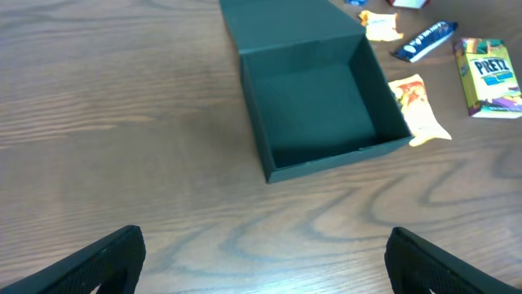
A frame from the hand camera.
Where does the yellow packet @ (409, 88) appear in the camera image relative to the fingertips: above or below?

Above.

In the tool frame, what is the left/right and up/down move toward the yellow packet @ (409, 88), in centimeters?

Right: 24.5 centimeters / down: 3.4 centimeters.

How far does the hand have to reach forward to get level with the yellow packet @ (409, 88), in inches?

14.6 inches.

